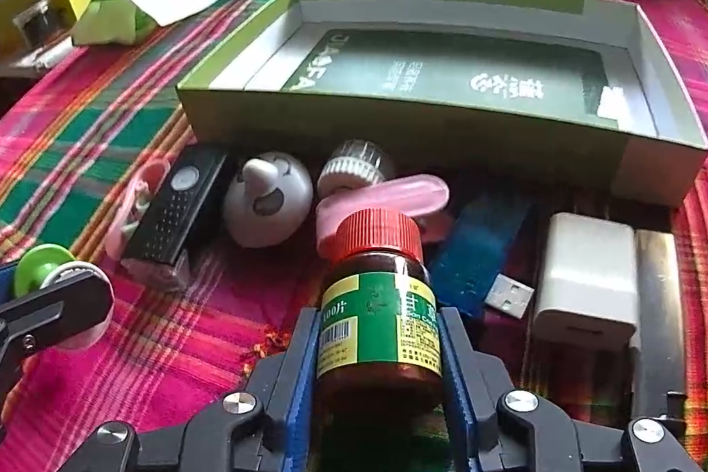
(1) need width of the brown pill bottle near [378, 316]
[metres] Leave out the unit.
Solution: 0.029
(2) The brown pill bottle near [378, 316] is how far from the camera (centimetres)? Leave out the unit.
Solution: 9.6
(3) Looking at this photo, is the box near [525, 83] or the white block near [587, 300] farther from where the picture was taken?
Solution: box
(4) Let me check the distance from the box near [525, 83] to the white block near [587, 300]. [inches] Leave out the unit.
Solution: 5.7
